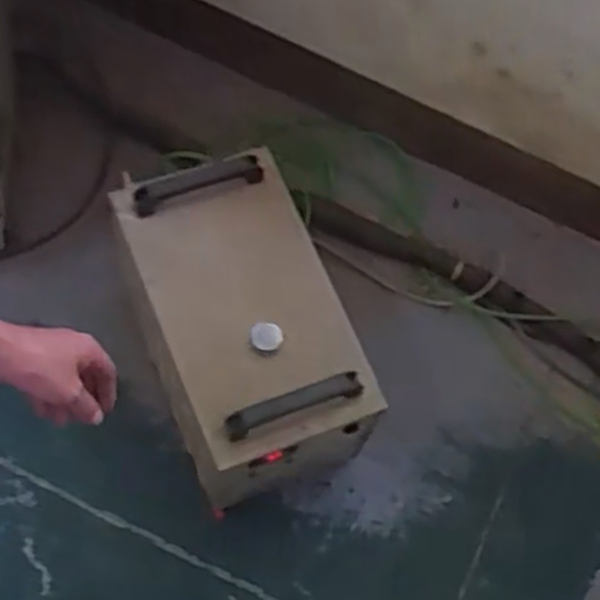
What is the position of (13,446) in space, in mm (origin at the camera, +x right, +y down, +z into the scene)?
(-496, 254, 1516)

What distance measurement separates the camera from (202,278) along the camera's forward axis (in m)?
1.335

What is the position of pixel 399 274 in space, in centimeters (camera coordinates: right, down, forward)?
(19.4, -5.0, 174.0)

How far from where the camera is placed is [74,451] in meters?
1.526

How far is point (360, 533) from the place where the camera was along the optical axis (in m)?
1.519

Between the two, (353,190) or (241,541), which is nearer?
(241,541)

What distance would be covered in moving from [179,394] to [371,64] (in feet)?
2.490

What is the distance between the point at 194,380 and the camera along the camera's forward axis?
4.192 ft

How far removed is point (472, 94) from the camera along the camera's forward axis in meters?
1.671

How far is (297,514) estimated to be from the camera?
1.515m

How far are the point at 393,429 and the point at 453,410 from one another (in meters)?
0.126

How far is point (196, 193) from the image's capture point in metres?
1.405

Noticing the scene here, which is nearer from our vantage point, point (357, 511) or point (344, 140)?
point (357, 511)

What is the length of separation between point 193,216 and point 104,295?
0.316m

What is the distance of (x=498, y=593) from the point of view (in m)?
1.513

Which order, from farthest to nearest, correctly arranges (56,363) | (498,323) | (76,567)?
(498,323) → (76,567) → (56,363)

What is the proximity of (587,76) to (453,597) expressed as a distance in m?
0.917

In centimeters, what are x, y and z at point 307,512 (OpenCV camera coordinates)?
(1.3, 37.1, 151.8)

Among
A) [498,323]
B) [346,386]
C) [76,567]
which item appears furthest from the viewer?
[498,323]

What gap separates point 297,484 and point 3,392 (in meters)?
0.542

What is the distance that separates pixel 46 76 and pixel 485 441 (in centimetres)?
109.5

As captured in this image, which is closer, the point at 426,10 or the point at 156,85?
the point at 426,10

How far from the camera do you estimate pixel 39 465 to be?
1.513 meters
